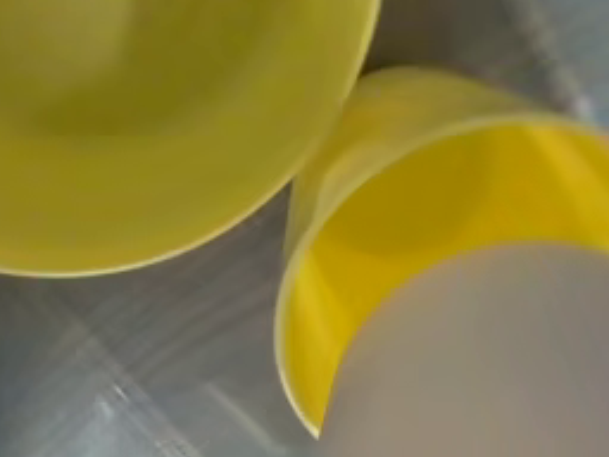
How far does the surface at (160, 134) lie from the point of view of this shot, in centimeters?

Approximately 17.4 centimeters

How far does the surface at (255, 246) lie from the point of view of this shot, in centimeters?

Approximately 22.8 centimeters

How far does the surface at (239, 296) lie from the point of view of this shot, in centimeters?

Approximately 23.3 centimeters

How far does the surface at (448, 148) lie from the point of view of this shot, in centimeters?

Approximately 21.2 centimeters

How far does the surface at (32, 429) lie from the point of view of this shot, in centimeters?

Approximately 24.8 centimeters

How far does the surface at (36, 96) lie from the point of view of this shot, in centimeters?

Approximately 18.0 centimeters

